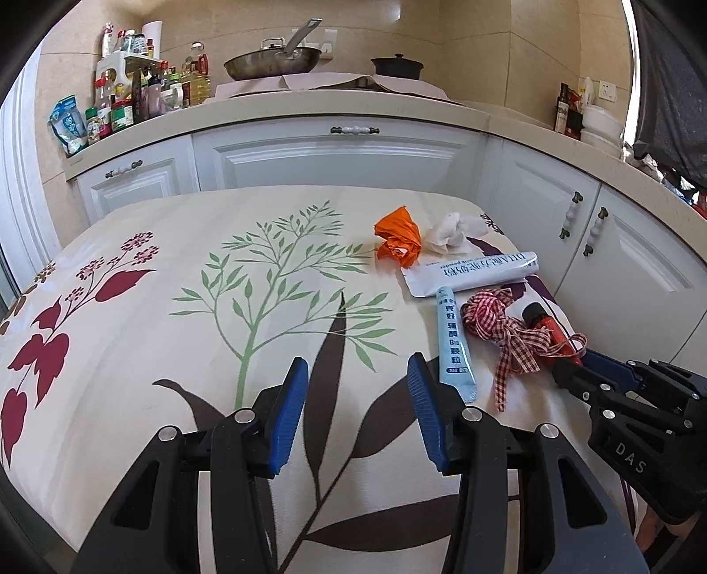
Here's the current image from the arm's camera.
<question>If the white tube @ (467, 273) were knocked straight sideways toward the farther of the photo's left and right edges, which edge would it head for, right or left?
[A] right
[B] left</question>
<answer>B</answer>
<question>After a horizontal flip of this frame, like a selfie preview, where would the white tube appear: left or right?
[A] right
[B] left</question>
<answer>B</answer>
